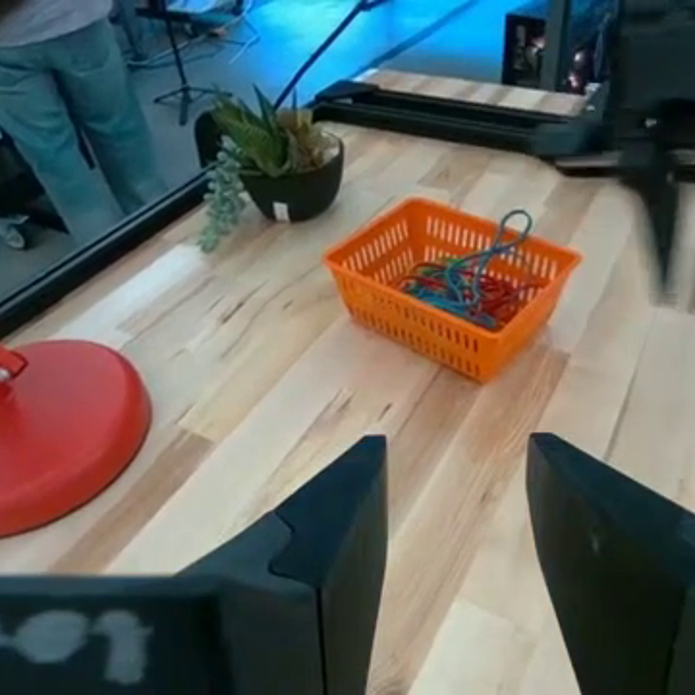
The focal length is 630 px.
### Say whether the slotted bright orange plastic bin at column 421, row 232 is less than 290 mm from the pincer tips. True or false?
false

